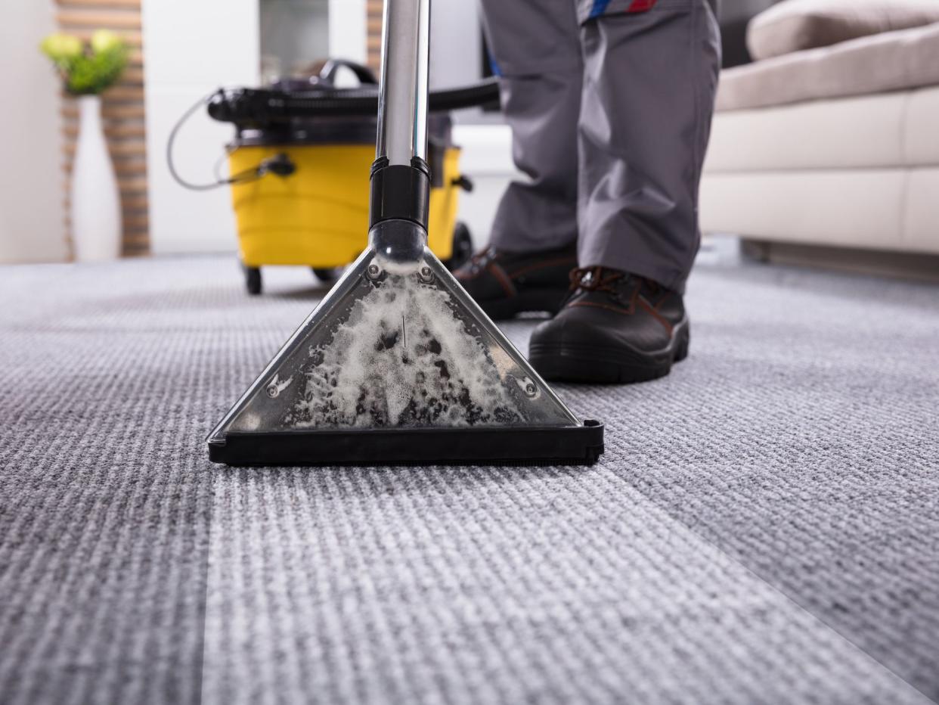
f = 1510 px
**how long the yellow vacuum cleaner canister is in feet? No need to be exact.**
1 foot.

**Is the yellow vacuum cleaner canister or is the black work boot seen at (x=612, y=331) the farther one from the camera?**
The yellow vacuum cleaner canister.

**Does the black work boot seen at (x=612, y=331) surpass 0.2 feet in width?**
Yes.

